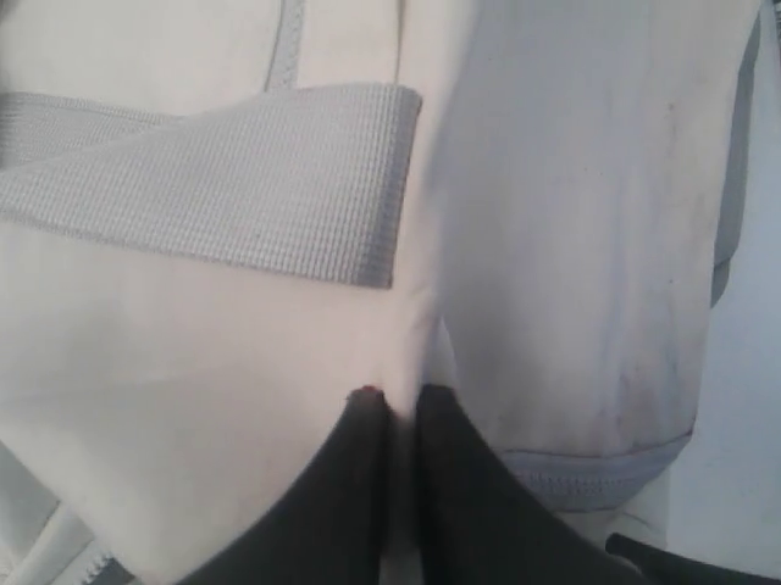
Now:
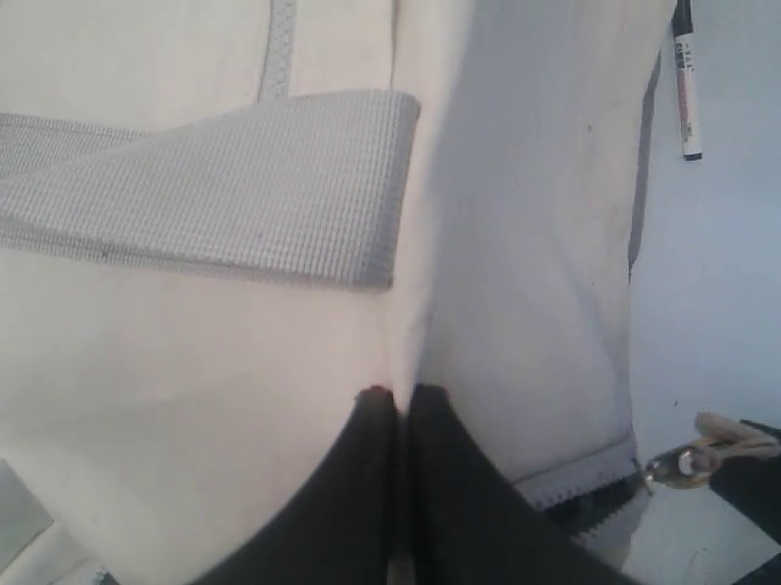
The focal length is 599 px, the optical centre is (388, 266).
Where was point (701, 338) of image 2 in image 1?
out of view
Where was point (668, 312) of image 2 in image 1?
[771, 304]
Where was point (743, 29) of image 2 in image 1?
out of view
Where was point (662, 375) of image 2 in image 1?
[765, 374]
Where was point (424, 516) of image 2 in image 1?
on the gripper
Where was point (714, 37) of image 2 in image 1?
out of view
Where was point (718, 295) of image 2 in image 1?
out of view
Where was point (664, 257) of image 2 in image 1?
[765, 243]
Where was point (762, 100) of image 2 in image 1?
out of view
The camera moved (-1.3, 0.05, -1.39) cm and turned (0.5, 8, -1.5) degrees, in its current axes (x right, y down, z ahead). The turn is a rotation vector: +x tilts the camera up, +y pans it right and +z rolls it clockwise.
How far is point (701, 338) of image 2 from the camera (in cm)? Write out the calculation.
Same point in image 1: out of view, so can't triangulate
Depth by eye ~ 53.5 cm
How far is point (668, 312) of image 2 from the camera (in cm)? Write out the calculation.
Same point in image 1: (771, 304)
Lens distortion: small
Without the rotation = (771, 304) rotated by (-0.5, -8, 1.5) degrees = (661, 315)
Parallax in x = 661 - 668 = -7 px, too small to triangulate
Depth by eye ~ 49.6 cm
